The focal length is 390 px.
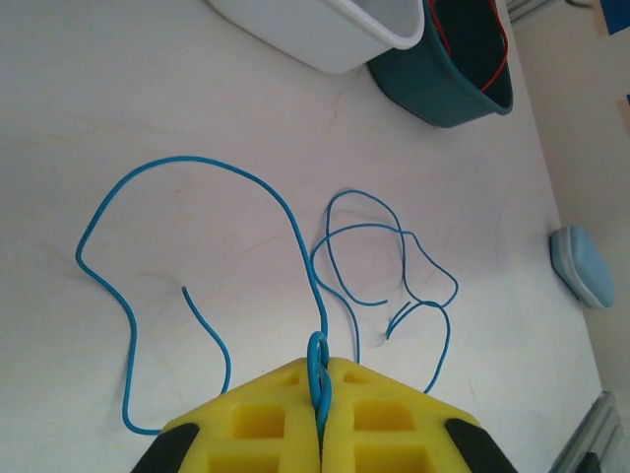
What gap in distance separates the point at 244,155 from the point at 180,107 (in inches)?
1.61

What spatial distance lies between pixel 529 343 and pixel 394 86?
1.089ft

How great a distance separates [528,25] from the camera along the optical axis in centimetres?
74.5

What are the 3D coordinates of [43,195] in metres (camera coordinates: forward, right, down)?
(0.145, -0.103, -0.015)

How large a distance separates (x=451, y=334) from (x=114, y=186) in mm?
280

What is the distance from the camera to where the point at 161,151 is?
7.17 inches

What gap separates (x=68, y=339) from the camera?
0.462 feet

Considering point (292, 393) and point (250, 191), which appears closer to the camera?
point (292, 393)

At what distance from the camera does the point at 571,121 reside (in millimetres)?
699

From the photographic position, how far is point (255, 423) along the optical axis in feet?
0.235

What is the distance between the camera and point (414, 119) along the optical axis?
365 mm

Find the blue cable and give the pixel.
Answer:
(196, 159)

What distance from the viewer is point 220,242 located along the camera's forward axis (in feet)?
0.635

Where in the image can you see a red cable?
(506, 48)

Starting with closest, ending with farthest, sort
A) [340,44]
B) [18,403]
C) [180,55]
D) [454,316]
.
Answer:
[18,403]
[180,55]
[340,44]
[454,316]

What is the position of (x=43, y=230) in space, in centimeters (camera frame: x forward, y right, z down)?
(14.3, -10.1, -0.2)

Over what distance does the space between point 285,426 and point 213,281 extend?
13.1cm

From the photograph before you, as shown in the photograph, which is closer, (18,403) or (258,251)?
(18,403)

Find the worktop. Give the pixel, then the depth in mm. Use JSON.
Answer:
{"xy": [196, 89], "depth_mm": 203}

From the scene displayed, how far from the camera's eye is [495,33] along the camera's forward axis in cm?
39.5
